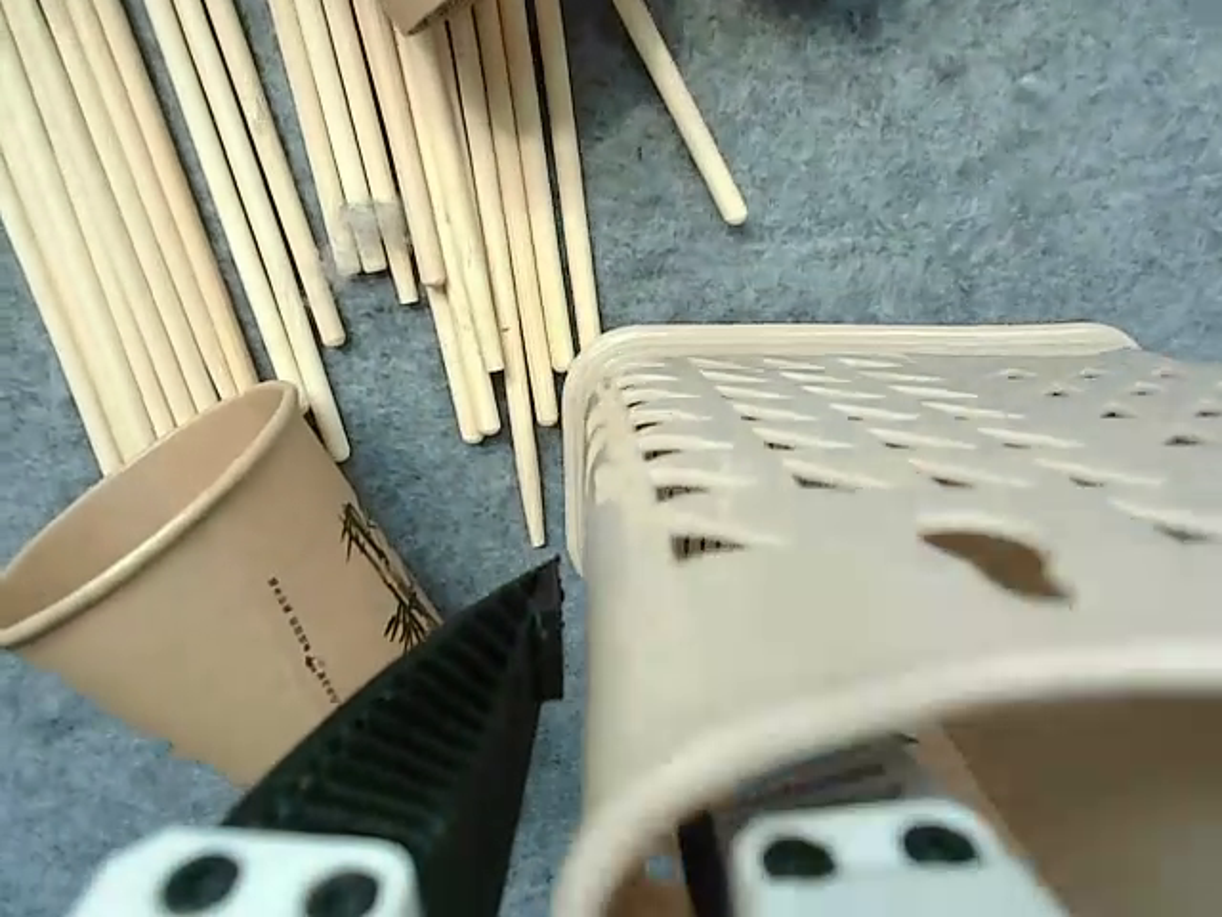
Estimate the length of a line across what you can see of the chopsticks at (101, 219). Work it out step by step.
True size ≈ 4.4 cm
Edge pixels: (16, 251), (188, 188)
Size in pixels = √((188 - 16)² + (251 - 188)²) = 183 px
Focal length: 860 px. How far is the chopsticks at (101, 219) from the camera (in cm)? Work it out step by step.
Distance = focal length × true size / size in pixels = 860 × 4.4 / 183 = 20.7 cm
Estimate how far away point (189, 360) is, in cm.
21.0
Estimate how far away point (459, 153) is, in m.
0.199
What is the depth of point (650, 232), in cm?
20.5
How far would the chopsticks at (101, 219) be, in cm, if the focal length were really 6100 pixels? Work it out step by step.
Distance = focal length × true size / size in pixels = 6100 × 4.4 / 183 = 146.7 cm
